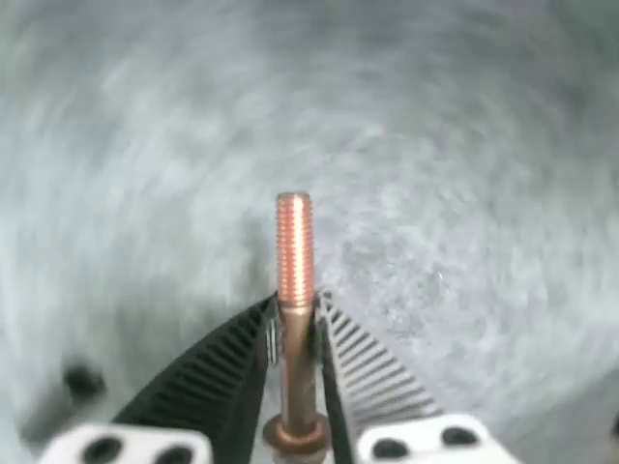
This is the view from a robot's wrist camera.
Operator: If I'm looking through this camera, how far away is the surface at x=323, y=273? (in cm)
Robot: 15.4 cm, roughly.
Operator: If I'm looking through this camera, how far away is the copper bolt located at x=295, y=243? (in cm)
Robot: 11.8 cm, roughly.
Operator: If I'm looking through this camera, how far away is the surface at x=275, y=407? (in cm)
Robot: 17.4 cm, roughly.
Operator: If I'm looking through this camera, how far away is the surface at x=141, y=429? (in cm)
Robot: 7.3 cm, roughly.
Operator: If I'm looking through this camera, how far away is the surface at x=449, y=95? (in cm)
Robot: 13.1 cm, roughly.
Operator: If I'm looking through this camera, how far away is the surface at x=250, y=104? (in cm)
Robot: 13.5 cm, roughly.
